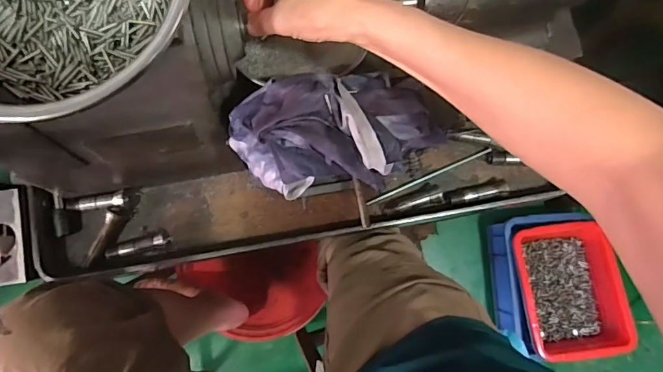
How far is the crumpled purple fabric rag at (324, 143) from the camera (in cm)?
38.0
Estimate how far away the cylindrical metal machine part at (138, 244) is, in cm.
55.5
